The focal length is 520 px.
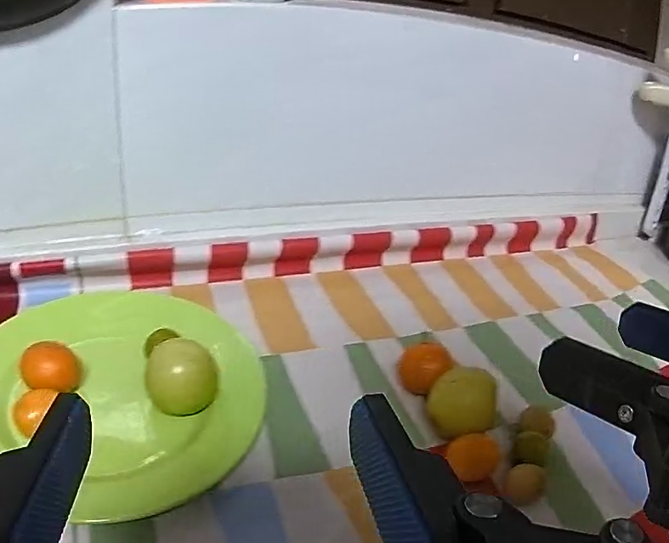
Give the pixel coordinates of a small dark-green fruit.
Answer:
(159, 338)

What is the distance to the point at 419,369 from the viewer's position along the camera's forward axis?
1.181 ft

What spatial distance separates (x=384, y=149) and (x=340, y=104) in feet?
0.217

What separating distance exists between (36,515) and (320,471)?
247 mm

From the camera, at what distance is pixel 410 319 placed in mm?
454

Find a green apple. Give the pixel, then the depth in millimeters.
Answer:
[182,378], 305 millimeters

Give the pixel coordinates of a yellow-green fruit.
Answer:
(461, 398)

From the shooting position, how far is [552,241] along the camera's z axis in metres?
0.614

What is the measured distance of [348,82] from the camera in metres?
0.443

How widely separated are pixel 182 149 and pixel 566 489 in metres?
0.394

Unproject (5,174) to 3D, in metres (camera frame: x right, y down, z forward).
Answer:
(-0.268, -0.082, 0.365)

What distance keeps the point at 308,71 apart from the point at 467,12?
0.232 m

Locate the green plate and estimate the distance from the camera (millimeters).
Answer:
(235, 422), 309 millimeters

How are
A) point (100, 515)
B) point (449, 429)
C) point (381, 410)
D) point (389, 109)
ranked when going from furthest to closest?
point (389, 109) → point (449, 429) → point (100, 515) → point (381, 410)

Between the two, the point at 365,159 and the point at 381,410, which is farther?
the point at 365,159

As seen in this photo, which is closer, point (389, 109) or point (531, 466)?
point (531, 466)

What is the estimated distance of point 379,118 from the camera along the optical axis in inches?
18.63

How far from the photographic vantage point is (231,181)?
0.450 meters

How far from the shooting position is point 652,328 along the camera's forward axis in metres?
0.178

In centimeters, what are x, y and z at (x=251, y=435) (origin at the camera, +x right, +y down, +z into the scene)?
(-4.7, 9.7, 29.7)

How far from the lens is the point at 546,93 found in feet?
1.746

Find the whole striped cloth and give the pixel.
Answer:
[311, 542]
